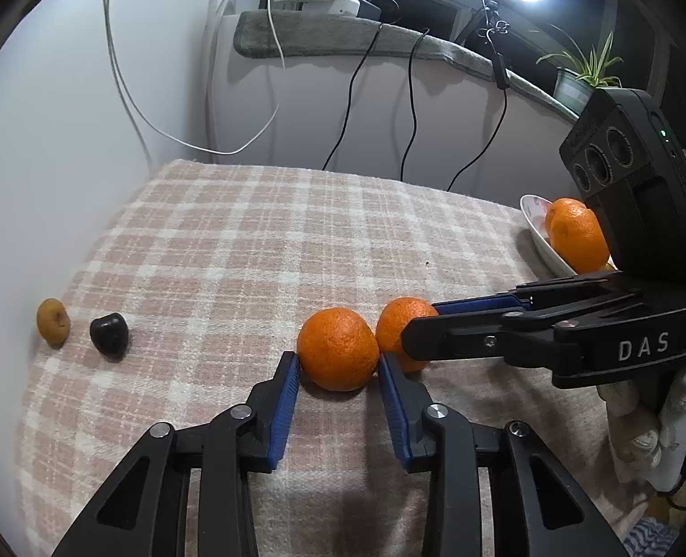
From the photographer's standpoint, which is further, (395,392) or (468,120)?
(468,120)

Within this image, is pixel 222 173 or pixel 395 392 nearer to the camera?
pixel 395 392

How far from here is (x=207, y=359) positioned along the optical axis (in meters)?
0.123

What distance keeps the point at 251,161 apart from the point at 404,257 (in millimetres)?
364

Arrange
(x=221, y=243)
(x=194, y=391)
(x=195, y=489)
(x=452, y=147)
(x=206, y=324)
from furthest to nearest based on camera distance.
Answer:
(x=452, y=147) > (x=221, y=243) > (x=206, y=324) > (x=194, y=391) > (x=195, y=489)

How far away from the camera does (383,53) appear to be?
0.309m

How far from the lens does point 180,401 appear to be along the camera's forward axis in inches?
4.09

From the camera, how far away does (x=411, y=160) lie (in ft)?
1.502

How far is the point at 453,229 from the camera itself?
243 millimetres

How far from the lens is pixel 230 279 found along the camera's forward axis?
16.0 cm

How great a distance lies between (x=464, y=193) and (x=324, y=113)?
12.44 inches

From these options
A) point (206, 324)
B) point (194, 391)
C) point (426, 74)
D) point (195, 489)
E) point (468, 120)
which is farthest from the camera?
point (468, 120)

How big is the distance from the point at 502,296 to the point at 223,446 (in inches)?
5.65

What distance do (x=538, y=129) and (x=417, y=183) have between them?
0.955 ft

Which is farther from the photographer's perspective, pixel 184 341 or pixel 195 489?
pixel 184 341

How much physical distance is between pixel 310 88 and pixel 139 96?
0.848 ft

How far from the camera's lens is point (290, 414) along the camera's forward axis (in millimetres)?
93

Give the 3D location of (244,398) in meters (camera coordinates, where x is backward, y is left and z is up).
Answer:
(-0.113, 0.045, -0.055)

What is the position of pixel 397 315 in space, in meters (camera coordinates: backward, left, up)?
(-0.127, -0.025, -0.017)

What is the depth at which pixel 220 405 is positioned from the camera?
0.108 metres

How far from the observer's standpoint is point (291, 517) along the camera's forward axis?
7.9cm

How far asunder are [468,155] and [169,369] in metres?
0.542

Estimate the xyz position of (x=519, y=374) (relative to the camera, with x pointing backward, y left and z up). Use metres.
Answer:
(-0.145, -0.115, -0.061)
